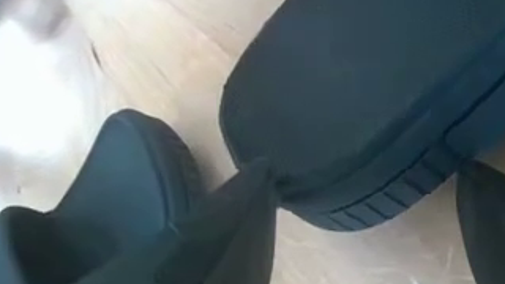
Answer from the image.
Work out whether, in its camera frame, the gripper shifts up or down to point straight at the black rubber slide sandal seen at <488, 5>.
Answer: up
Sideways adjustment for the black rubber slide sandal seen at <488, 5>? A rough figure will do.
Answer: right: 2 cm
